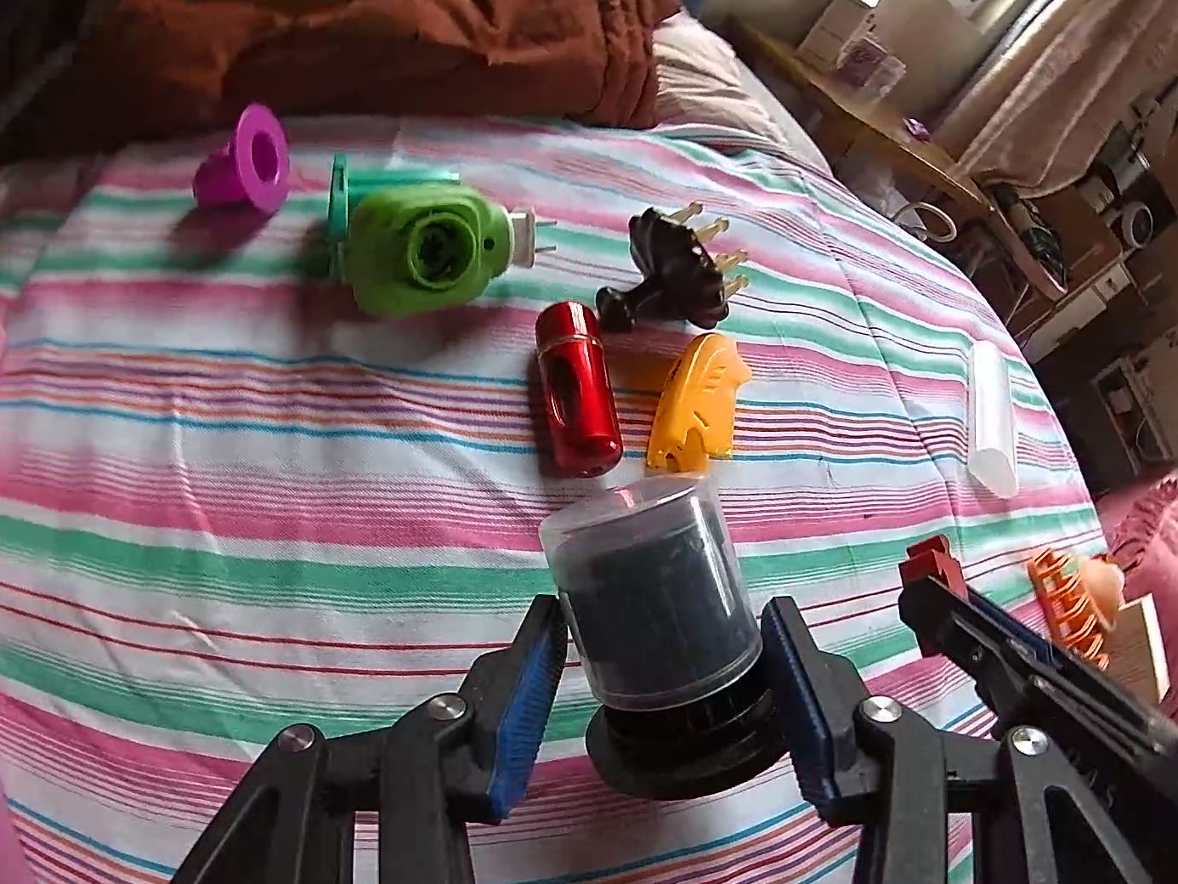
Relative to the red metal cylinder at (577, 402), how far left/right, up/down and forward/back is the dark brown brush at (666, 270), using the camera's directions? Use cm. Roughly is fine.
3 cm to the right / 6 cm up / 4 cm forward

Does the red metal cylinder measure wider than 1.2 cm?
yes

